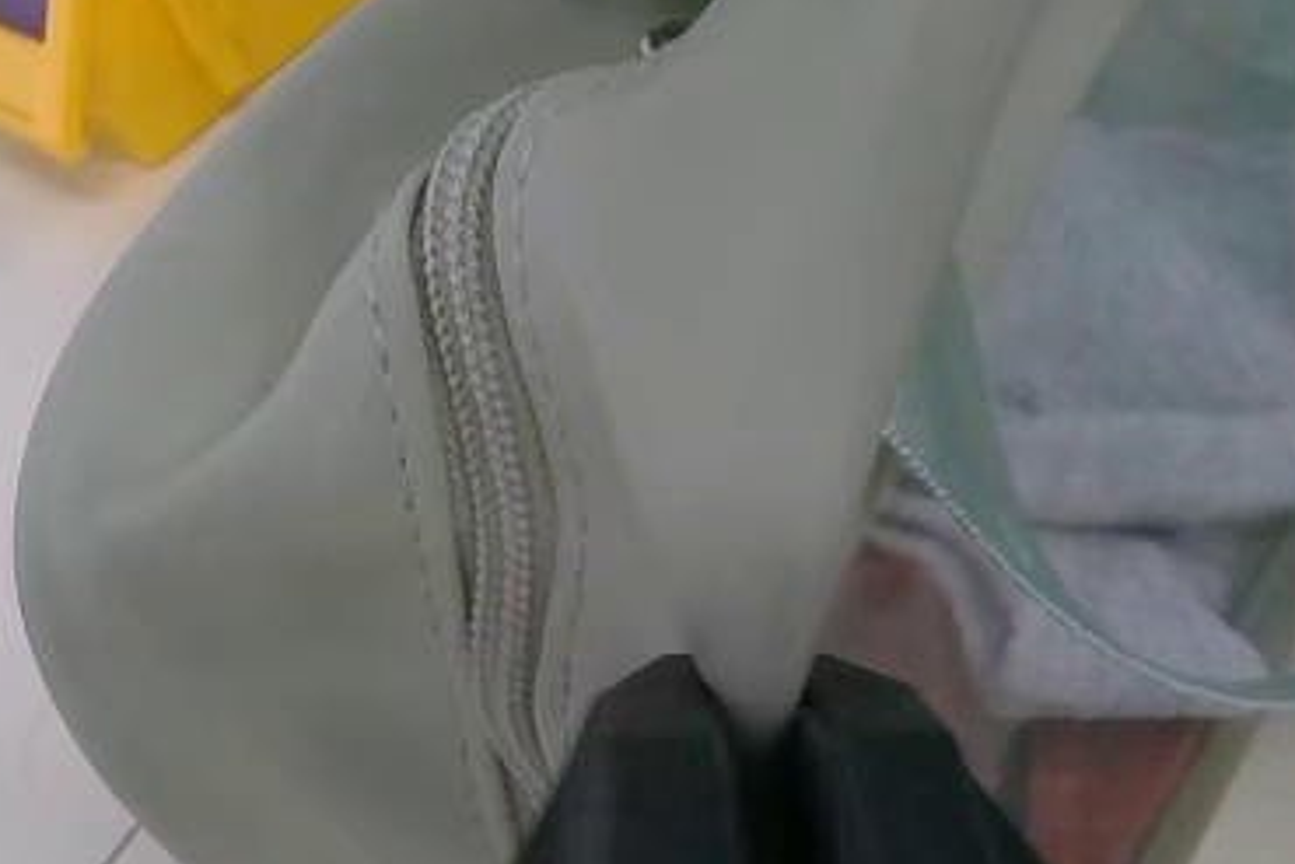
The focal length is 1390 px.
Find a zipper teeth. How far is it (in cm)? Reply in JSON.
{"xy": [495, 456], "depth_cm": 10.7}
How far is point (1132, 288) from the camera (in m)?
0.226
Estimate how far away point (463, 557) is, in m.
0.112
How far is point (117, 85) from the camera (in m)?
0.391
